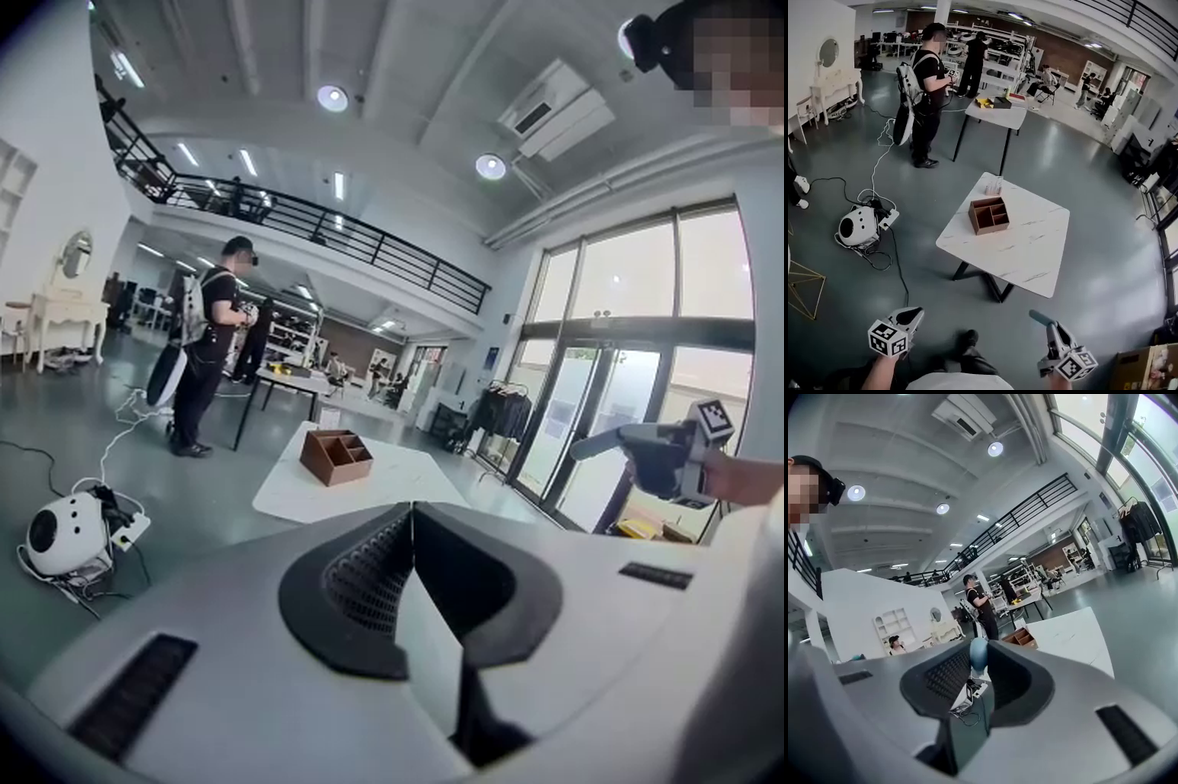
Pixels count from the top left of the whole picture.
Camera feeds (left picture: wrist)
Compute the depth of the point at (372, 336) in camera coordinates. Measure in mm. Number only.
7268
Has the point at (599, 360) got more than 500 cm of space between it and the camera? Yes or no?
No.
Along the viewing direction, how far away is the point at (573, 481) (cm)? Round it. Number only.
235
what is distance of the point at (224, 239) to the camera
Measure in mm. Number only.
3470
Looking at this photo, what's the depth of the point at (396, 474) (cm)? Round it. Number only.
93
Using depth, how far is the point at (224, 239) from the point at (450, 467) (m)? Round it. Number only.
5.83
